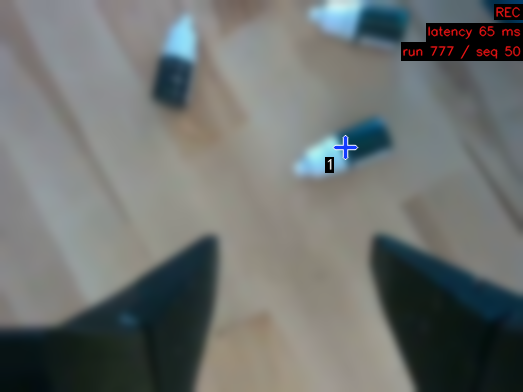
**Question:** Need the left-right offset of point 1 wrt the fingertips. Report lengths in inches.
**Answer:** 1.0 to the right

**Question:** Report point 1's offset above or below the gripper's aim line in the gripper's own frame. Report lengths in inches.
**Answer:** 0.7 up

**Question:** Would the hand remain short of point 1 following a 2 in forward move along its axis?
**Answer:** yes

